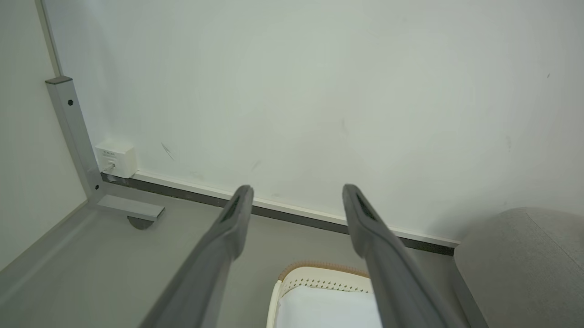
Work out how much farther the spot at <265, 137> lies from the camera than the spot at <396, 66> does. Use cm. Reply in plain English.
12 centimeters farther.
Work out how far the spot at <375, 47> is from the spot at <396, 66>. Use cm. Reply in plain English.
The distance is about 6 centimeters.
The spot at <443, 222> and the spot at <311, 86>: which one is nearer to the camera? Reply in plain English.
It looks like the spot at <311, 86> is nearer.
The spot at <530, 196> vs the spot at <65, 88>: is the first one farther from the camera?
yes
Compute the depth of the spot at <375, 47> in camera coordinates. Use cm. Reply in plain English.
Close to 47 centimeters.
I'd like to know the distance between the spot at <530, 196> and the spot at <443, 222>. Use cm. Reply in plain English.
I get 25 centimeters.
